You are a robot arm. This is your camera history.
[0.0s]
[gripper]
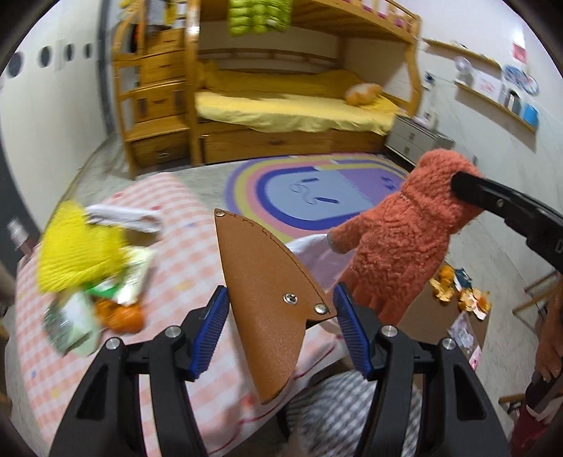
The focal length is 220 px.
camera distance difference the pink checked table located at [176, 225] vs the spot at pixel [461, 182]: 215 mm
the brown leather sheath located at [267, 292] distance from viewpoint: 110 mm
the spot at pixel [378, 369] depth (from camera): 59 mm
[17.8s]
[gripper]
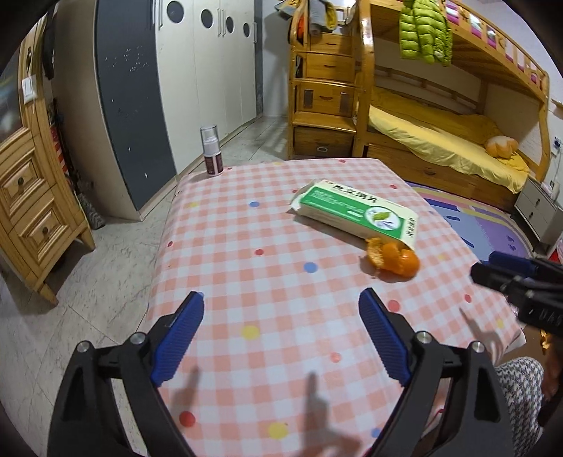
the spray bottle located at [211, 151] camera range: 359 mm
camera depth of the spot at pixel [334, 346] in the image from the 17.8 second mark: 167 mm
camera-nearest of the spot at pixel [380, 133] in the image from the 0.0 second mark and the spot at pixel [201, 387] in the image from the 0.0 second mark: the spot at pixel [201, 387] in the image from the 0.0 second mark
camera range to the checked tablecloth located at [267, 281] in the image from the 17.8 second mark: 218 mm
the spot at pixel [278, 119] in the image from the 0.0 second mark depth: 1210 mm
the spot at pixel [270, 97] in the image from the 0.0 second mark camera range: 1435 mm
